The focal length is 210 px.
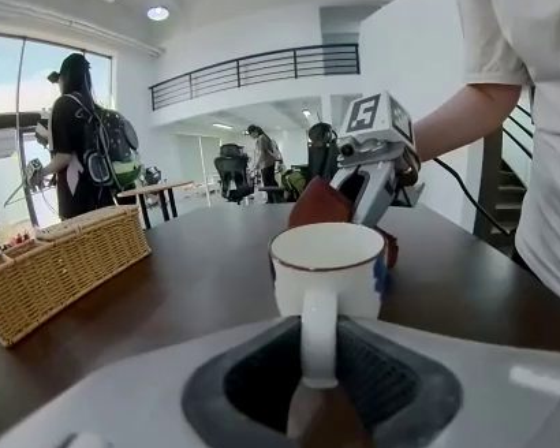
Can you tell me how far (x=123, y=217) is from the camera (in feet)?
1.128

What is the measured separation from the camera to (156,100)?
546.7 cm

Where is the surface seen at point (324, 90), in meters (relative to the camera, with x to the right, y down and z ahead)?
(0.975, -3.170, 4.234)

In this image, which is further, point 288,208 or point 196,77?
point 196,77

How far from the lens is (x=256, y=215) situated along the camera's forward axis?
62.6 cm

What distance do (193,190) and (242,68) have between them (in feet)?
12.803

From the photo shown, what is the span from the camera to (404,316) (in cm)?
16.9

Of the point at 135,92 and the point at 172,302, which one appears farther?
the point at 135,92

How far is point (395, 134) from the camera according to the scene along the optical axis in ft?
0.659

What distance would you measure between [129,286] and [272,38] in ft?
19.711

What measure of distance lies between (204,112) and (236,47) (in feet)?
6.496

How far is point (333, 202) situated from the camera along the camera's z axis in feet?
0.690

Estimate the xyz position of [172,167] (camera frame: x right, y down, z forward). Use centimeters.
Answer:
(-356.7, -181.2, 640.0)

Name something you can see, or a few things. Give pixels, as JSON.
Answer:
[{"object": "tall window", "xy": [11, 84]}, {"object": "white ceramic mug", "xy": [327, 268]}]

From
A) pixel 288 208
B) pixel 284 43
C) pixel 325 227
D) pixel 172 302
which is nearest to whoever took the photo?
pixel 325 227

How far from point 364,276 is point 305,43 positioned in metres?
5.845

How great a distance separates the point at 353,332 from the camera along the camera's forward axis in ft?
0.275

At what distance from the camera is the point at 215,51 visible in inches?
176.88
